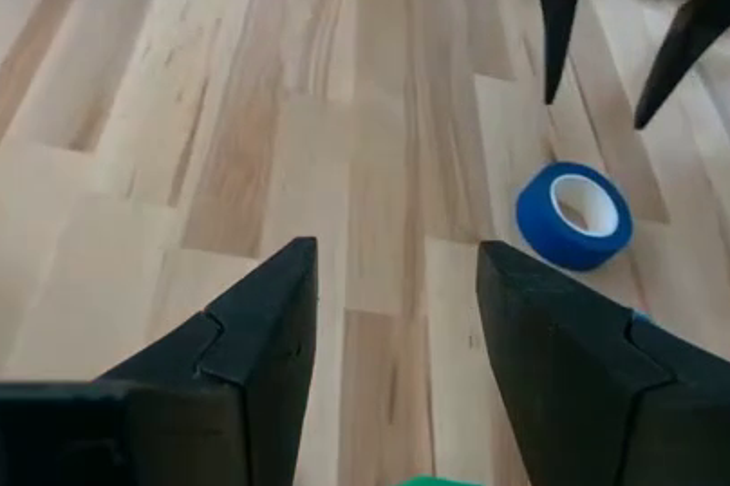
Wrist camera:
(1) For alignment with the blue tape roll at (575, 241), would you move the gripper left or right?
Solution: right
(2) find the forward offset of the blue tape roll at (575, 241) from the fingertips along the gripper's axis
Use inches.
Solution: approx. 7.6 in
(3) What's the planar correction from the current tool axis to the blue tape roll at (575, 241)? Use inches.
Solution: 4.5 in to the right, then 3.5 in down
